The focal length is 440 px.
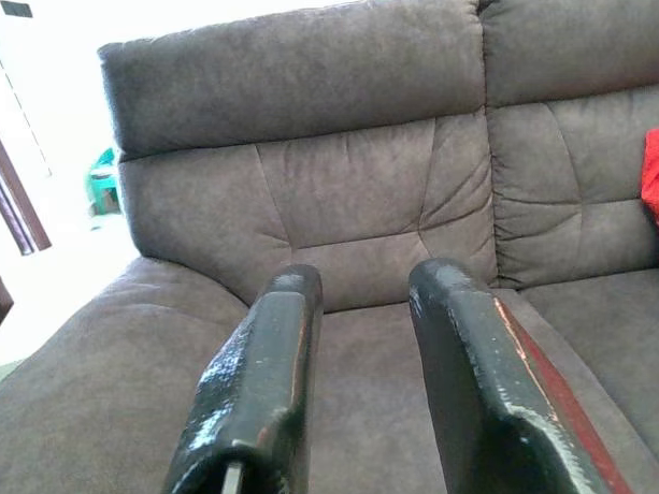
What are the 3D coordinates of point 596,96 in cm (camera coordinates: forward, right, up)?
(73.9, 46.2, 26.2)

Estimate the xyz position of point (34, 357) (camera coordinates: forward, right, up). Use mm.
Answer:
(541, -369, -138)

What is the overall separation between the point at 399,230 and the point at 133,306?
44.0cm

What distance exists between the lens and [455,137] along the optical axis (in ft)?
2.463

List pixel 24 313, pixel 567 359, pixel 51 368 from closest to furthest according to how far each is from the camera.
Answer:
pixel 51 368 < pixel 567 359 < pixel 24 313

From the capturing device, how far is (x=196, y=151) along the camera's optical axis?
2.460 feet

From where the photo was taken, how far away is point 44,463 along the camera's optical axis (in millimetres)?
389

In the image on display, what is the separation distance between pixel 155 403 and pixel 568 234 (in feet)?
2.279

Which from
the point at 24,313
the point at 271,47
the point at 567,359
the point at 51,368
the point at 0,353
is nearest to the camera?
the point at 51,368

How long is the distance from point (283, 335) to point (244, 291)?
2.284ft

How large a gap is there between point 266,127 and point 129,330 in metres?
0.386

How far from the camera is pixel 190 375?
21.47 inches

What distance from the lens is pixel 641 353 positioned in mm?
553

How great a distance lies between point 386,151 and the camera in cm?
74.2

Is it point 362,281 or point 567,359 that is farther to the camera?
point 362,281

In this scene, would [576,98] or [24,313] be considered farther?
[24,313]

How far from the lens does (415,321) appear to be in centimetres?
10.0

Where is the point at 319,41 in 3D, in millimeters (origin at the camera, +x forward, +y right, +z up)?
(693, -16, 335)

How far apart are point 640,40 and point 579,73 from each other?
0.095 metres

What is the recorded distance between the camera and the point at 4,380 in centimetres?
51.0

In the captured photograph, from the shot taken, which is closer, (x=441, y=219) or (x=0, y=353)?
(x=441, y=219)

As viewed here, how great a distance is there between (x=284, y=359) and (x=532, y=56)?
80.8cm

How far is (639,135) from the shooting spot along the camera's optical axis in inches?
28.45
